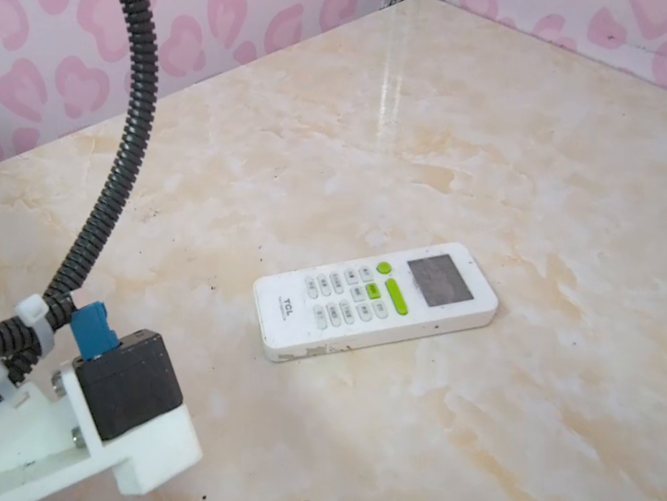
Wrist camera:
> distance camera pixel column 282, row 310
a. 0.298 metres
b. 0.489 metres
a
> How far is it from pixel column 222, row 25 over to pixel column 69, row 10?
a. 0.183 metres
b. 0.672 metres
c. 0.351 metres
a
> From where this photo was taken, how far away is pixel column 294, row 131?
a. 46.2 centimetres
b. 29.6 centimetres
a
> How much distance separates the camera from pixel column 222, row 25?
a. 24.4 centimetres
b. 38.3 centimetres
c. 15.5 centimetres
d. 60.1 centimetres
d
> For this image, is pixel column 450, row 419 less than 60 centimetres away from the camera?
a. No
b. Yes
b
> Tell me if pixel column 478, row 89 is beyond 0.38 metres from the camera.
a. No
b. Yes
b
